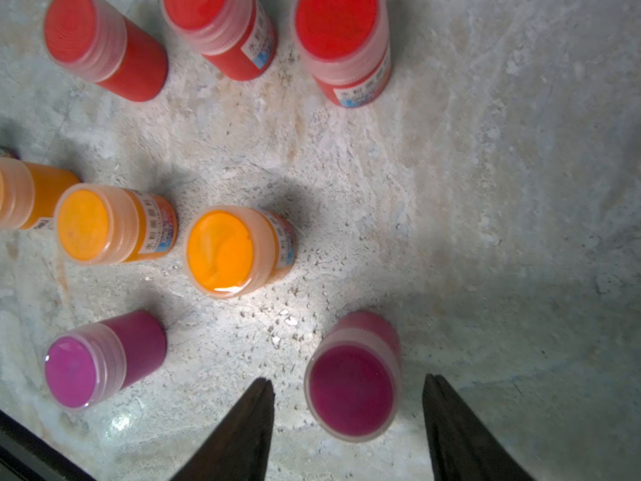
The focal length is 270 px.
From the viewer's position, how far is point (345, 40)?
8.5cm

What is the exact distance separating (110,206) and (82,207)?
0.042 ft

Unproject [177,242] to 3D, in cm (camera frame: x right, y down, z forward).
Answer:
(-7.4, 0.1, 14.7)

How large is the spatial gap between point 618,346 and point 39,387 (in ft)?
0.977

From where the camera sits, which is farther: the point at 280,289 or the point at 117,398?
the point at 117,398

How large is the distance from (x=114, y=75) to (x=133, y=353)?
0.392 feet

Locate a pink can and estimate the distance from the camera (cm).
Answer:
(350, 391), 8.6 cm

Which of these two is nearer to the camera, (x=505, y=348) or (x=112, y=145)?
(x=505, y=348)

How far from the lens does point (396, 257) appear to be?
0.114 meters

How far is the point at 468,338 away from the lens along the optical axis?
106 millimetres

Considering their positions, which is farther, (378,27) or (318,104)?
(318,104)

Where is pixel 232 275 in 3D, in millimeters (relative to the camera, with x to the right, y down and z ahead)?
(-30, 12, 98)

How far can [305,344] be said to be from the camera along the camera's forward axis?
0.127 metres

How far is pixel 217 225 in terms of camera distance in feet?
0.326

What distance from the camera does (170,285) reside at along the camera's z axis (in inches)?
5.89

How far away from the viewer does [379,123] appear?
4.51 inches

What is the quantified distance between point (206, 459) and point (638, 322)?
14.7cm

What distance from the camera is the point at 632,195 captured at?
0.089 m
